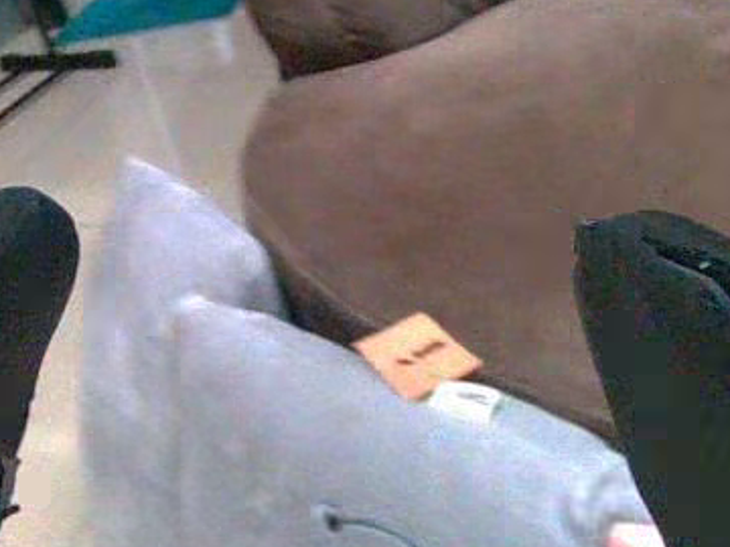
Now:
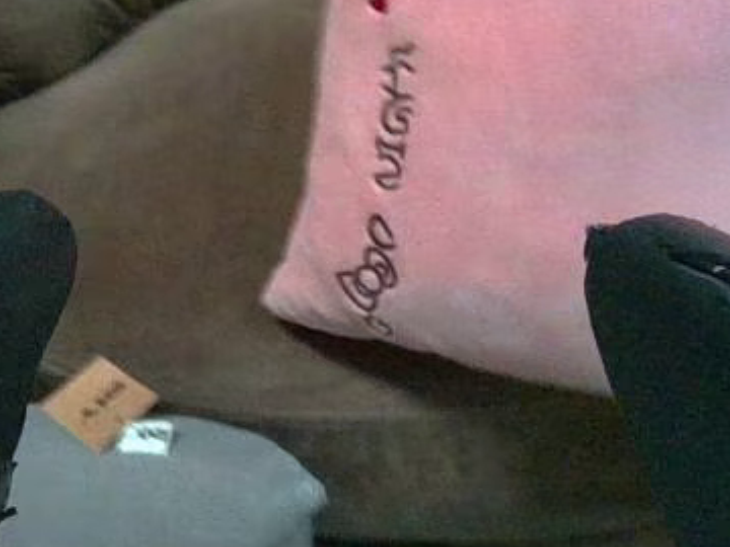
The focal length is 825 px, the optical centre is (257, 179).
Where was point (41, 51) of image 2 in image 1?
[390, 19]
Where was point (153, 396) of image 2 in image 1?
[474, 361]
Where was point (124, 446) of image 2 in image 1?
[437, 402]
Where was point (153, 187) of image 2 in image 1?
[499, 158]
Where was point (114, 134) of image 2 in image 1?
[460, 103]
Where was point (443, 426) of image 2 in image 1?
out of view
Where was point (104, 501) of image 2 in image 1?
[410, 450]
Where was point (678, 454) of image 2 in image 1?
on the gripper
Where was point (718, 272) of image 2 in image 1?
on the gripper
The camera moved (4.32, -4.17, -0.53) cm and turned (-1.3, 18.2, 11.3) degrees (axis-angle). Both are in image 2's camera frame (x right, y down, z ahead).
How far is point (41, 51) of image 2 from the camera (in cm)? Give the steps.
Match in image 1: (390, 19)
Lens distortion: small
Corrected for the turn = (390, 19) rotated by (1.3, -18.2, -11.3) degrees = (91, 1)
Parallax in x = 91 - 41 = 50 px
Pixels from centre = 91 - 257 = -166 px
Depth = (focal length * move right - pixels from centre * move ahead) / parallax = (825 * 4.32 - (-166) * (-0.53)) / 50 = (3564 - 87.98) / 50 = 3476.02 / 50 = 69.5 cm
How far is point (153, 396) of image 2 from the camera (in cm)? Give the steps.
Match in image 1: (474, 361)
Lens distortion: small
Corrected for the turn = (474, 361) rotated by (1.3, -18.2, -11.3) degrees = (236, 316)
Parallax in x = 236 - 153 = 83 px
Pixels from centre = 236 - 257 = -21 px
Depth = (focal length * move right - pixels from centre * move ahead) / parallax = (825 * 4.32 - (-21) * (-0.53)) / 83 = (3564 - 11.13) / 83 = 3552.87 / 83 = 42.8 cm
